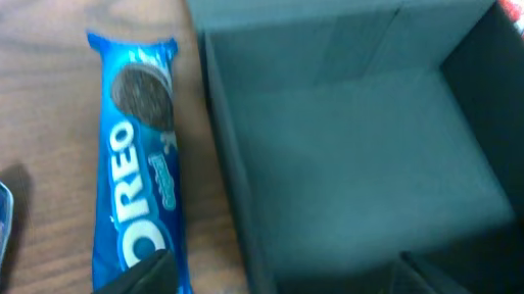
Give the horizontal offset in the image from the fingertips to the Oreo packet seen at (140, 217).
Close to 73 mm left.
Would the Oreo packet seen at (140, 217) remain out ahead of the end effector after it moves 30 mm forward? Reply YES or NO.
YES
